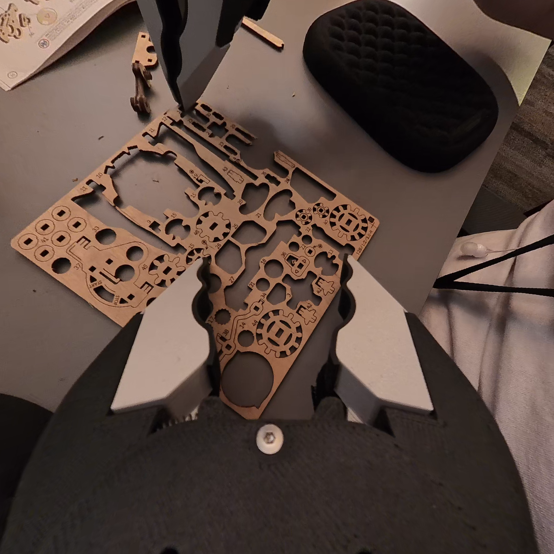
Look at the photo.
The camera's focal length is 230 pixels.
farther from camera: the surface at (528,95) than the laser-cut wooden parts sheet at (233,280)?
yes
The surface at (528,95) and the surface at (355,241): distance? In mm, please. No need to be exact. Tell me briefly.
Around 2132 millimeters.
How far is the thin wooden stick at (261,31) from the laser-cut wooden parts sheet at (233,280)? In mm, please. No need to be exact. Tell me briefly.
237 millimeters
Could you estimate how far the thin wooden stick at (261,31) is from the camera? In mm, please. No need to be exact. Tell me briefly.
It's about 214 millimeters away.
